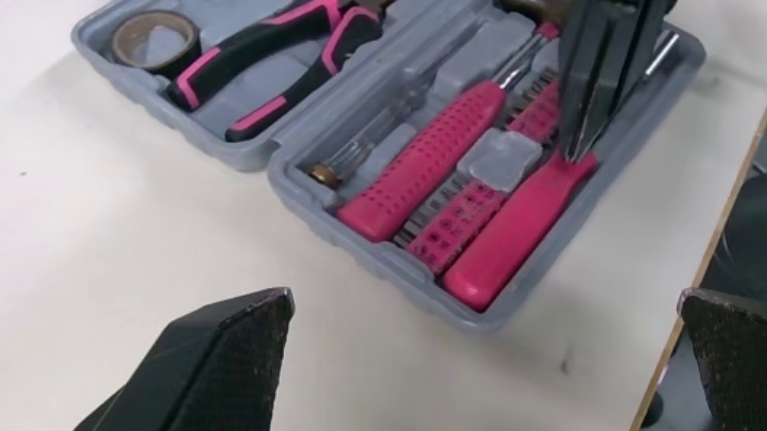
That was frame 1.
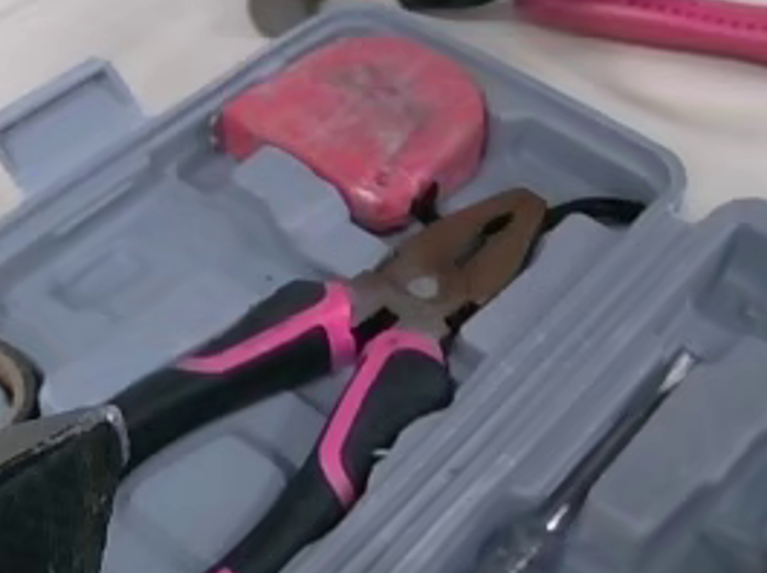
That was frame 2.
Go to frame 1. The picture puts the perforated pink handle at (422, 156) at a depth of 0.251 meters.
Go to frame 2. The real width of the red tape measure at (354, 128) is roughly 0.059 meters.
